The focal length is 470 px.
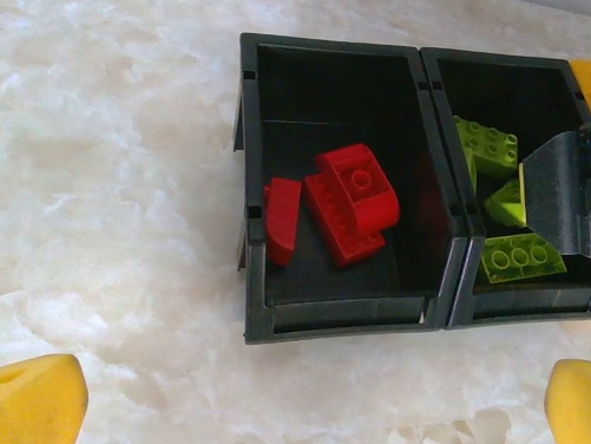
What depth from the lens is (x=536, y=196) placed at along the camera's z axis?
0.240m

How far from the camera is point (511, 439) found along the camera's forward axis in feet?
0.941

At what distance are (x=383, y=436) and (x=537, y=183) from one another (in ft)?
0.555

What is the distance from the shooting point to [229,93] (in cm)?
36.1

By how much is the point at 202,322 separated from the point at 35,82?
0.702ft

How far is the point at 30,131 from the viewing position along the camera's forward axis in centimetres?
31.9

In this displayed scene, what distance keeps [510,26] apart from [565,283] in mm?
295

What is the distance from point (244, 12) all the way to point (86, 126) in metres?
0.171

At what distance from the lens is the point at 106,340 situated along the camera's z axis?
272mm

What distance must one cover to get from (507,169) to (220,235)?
225mm

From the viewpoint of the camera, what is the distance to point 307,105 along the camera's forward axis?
340 millimetres

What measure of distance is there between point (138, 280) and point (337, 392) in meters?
0.140

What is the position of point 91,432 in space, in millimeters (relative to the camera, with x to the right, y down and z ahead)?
(-109, 112, 252)

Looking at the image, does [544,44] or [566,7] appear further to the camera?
[566,7]

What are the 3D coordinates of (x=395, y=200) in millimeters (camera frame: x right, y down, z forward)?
(64, -14, 294)

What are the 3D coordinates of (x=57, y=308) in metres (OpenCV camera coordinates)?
(-0.139, 0.050, 0.275)

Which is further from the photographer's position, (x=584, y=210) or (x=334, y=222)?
(x=334, y=222)

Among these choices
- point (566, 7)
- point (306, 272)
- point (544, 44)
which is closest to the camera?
point (306, 272)

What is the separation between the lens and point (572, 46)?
463mm

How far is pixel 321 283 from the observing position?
1.009ft

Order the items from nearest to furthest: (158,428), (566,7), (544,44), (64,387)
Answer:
(64,387) → (158,428) → (544,44) → (566,7)

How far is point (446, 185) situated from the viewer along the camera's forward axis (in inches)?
10.38

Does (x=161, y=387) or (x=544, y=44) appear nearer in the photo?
(x=161, y=387)
